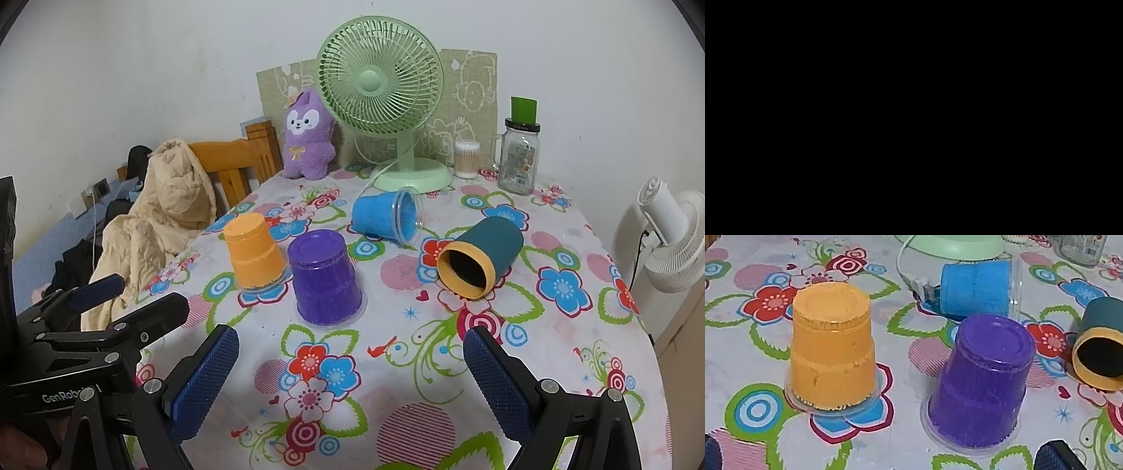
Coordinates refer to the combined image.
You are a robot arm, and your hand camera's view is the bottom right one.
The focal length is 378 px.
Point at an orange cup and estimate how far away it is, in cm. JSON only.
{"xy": [830, 352], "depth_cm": 24.7}
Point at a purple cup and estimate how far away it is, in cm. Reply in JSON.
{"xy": [984, 388], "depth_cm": 22.6}
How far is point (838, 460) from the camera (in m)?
0.244
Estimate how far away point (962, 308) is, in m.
0.371
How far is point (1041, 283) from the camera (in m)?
0.483
